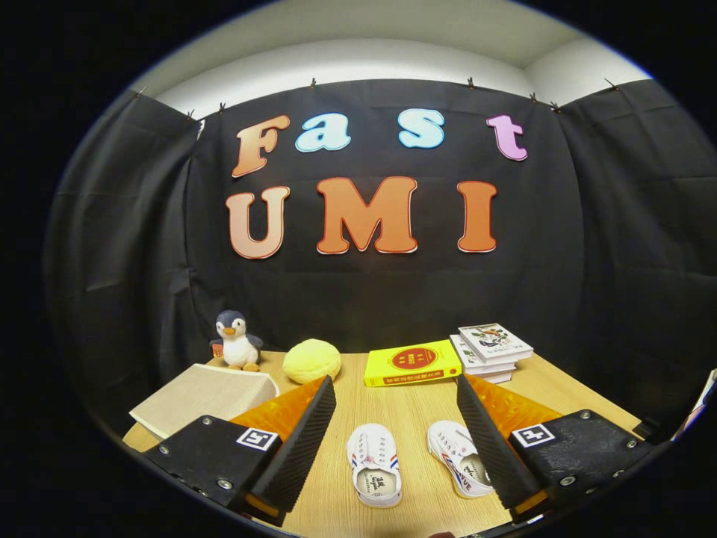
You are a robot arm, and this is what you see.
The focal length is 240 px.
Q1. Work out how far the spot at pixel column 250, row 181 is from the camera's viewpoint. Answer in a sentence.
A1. It's about 91.9 centimetres away.

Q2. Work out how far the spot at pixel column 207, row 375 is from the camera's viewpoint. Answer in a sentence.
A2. It's about 38.2 centimetres away.

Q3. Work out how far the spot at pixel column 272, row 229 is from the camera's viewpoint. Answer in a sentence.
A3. It's about 90.8 centimetres away.

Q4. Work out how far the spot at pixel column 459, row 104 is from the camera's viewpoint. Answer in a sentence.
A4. It's about 76.1 centimetres away.

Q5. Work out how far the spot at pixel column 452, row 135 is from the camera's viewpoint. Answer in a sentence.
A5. It's about 78.1 centimetres away.

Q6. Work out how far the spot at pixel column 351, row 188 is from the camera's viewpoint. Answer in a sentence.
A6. It's about 84.9 centimetres away.

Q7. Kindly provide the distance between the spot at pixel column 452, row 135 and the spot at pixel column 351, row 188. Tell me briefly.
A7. 47.7 centimetres or so.

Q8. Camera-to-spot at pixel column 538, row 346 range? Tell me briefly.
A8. Around 79.9 centimetres.

